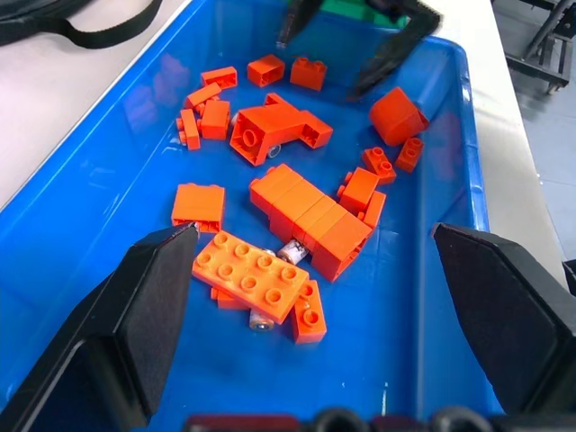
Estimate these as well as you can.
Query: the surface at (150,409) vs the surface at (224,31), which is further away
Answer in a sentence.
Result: The surface at (224,31) is further.
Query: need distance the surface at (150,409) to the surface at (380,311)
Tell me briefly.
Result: 0.158 m or so.
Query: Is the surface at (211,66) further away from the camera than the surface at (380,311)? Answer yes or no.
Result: Yes.
